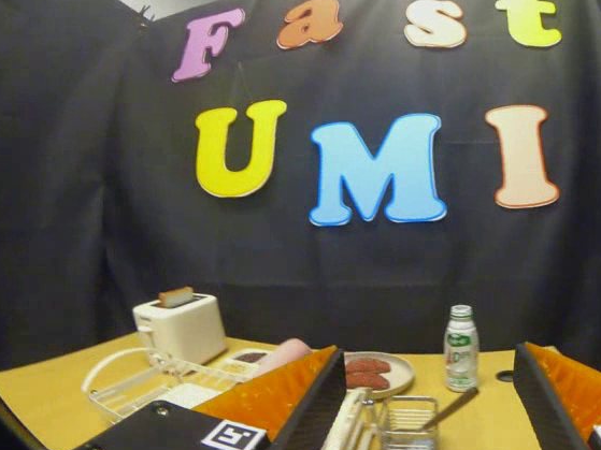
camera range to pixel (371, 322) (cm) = 85
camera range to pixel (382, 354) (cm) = 73
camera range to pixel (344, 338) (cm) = 88
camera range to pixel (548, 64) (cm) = 69
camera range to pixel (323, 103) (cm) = 96
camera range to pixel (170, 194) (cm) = 112
